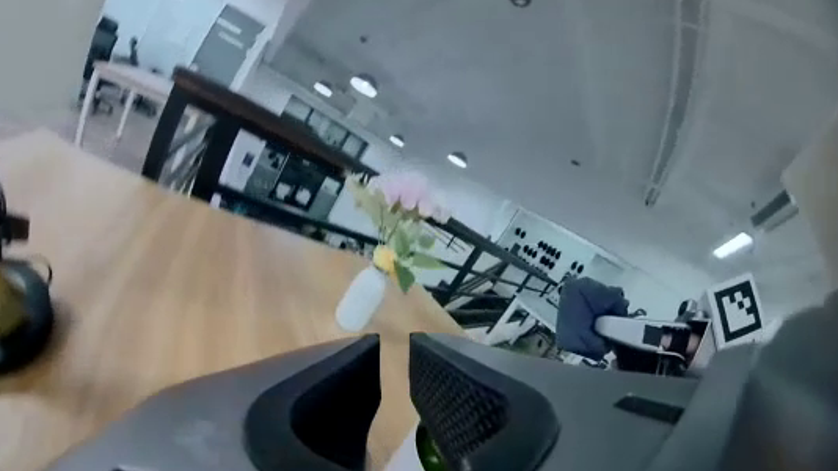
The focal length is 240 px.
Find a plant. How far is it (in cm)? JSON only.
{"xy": [396, 201], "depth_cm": 37.8}
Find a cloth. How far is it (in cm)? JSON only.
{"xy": [584, 299], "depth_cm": 21.1}
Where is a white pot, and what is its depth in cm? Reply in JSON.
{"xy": [364, 294], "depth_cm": 39.4}
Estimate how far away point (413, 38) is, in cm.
333.6
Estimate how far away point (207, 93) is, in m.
0.433
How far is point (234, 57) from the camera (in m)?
3.319
